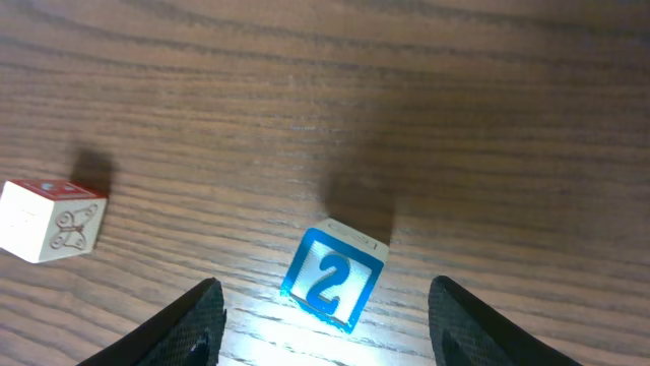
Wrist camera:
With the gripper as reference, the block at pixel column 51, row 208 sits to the left.
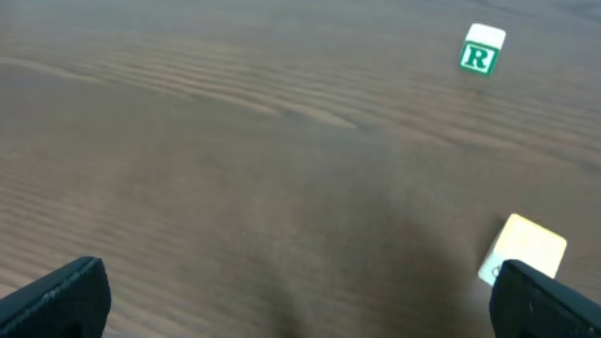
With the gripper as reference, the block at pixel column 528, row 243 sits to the right.
